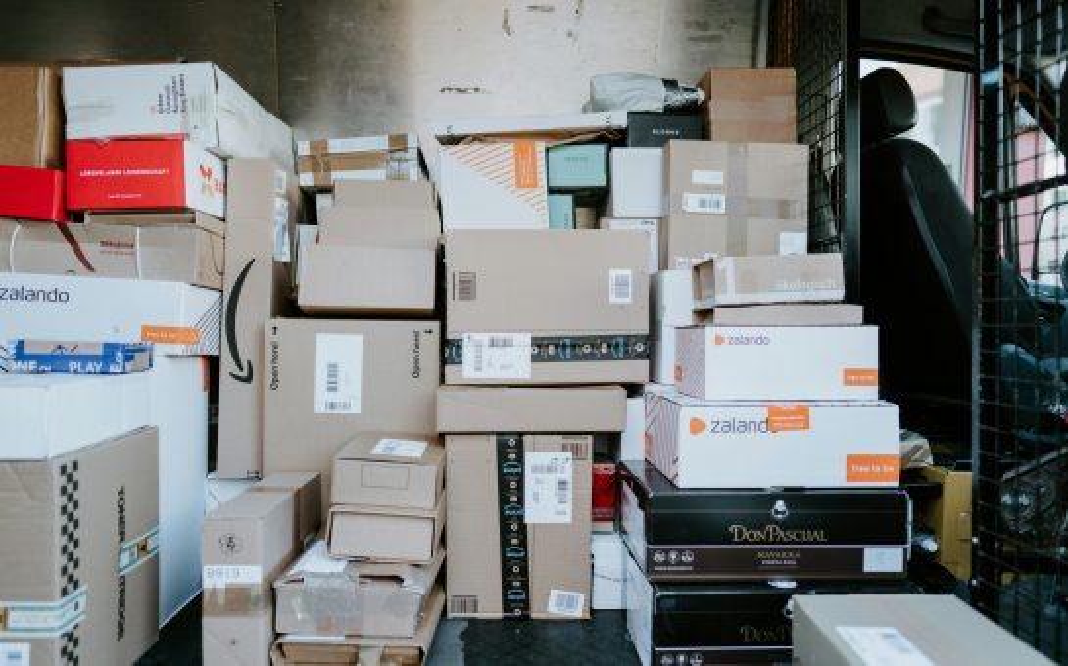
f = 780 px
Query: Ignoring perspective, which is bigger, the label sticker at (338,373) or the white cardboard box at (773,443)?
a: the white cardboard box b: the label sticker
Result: a
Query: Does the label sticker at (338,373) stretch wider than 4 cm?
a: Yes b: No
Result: a
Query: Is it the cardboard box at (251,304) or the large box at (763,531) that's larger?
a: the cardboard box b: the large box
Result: a
